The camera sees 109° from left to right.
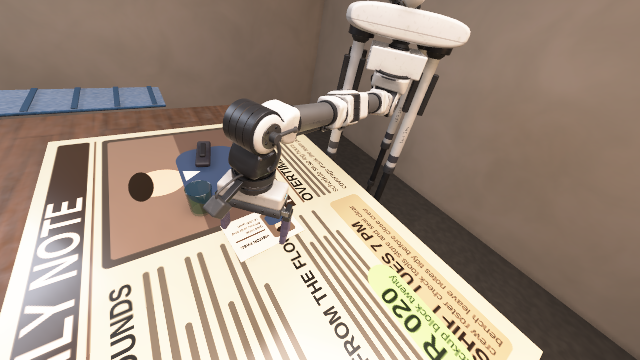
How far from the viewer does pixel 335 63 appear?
282.2 centimetres

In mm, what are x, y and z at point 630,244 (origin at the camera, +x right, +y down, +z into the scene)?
(1711, 356, 1279)

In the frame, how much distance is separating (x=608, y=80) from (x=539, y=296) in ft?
4.50

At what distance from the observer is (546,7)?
132.3cm

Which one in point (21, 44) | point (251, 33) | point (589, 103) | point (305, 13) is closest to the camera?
point (589, 103)

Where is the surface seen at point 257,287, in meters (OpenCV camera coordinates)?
(-0.161, 0.277, 0.598)

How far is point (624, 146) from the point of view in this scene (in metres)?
1.22

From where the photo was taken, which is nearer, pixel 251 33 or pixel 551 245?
pixel 551 245

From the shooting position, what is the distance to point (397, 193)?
2234 mm

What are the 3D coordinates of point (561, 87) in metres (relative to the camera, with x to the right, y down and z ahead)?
(1.404, -0.538, 1.350)

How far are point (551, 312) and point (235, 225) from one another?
2.06 m

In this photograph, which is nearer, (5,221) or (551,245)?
(5,221)

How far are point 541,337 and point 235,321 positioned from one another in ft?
5.97

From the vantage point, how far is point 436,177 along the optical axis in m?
2.11

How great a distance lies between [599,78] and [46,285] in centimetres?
234.5

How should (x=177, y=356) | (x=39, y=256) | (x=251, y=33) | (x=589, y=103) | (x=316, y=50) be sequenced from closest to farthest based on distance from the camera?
(x=177, y=356) → (x=39, y=256) → (x=589, y=103) → (x=251, y=33) → (x=316, y=50)

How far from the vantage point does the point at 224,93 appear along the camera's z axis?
2703mm

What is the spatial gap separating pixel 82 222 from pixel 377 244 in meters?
0.88

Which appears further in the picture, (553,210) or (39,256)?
(553,210)

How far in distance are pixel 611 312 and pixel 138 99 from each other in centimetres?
302.2

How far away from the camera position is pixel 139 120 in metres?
1.13

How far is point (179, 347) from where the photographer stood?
0.48m

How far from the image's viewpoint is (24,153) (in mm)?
833
